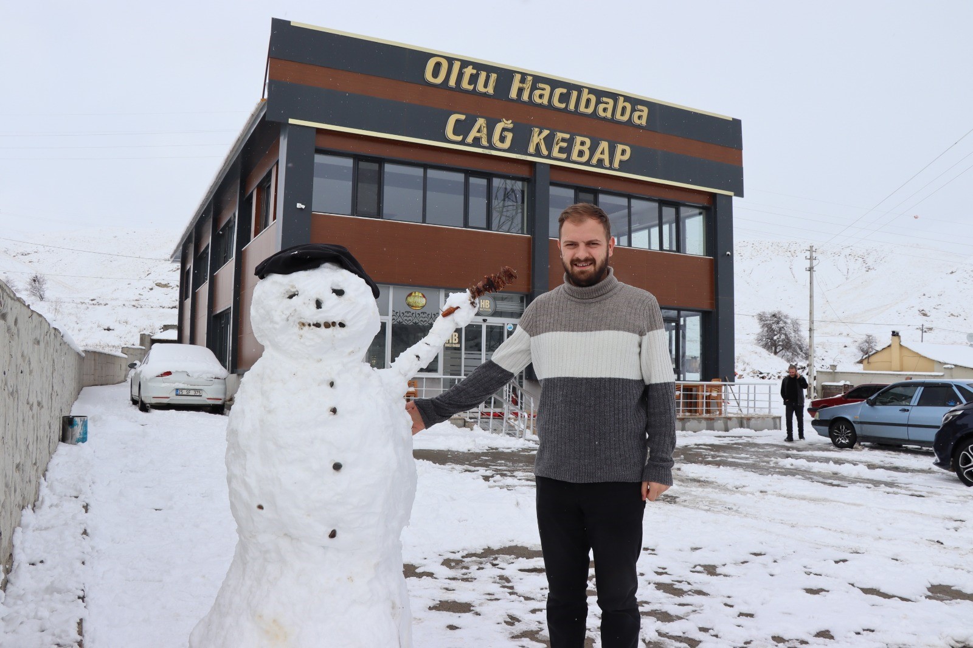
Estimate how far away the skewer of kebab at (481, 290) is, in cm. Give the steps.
Edges: (441, 315), (513, 269)
Real span ~ 35.1 cm
Apparent span = sqrt((513 - 441)**2 + (315 - 269)**2) = 85 px
Focal length ~ 660 px
Depth = focal length * real span / apparent span = 660 * 35.1 / 85 = 272.5 cm
